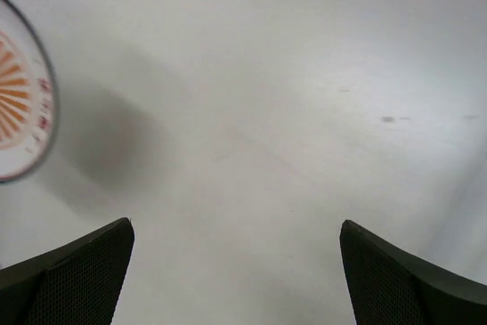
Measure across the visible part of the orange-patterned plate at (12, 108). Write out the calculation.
True size ≈ 15.5 cm
Opposite edges: (12, 4), (12, 179)
Size in the image = 179 - 4 = 175 px
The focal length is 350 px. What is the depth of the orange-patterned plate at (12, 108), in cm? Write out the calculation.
Distance from the camera = focal length * true size / size in the image = 350 * 15.5 / 175 = 31.0 cm
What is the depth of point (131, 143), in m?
0.47
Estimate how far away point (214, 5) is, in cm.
42.4
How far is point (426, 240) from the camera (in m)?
0.35
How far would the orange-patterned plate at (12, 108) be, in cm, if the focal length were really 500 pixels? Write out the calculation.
Distance from the camera = focal length * true size / size in the image = 500 * 15.5 / 175 = 44.3 cm
